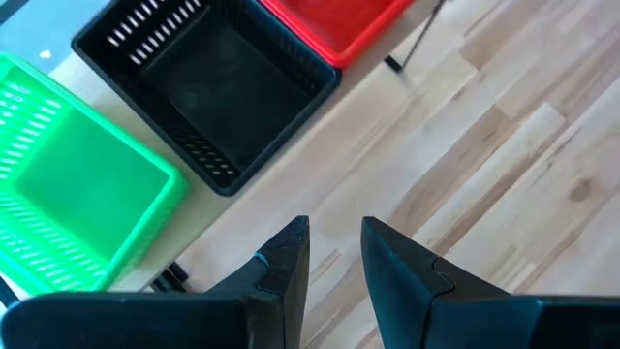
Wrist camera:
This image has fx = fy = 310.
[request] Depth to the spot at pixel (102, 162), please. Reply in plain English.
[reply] From the lens, the spot at pixel (102, 162) is about 25.9 centimetres away.
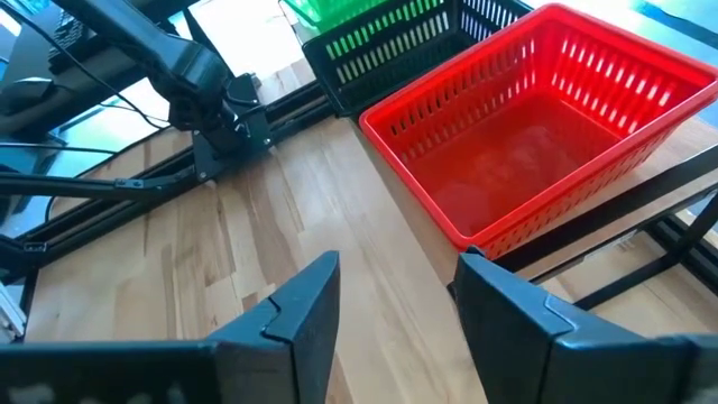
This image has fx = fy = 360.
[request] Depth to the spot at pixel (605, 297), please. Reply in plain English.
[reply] From the lens, the spot at pixel (605, 297) is about 32.5 centimetres away.
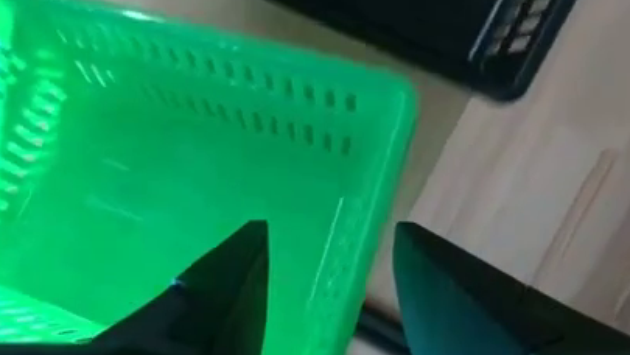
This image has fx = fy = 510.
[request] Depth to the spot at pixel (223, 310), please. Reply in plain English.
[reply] From the lens, the spot at pixel (223, 310) is about 6.6 centimetres away.
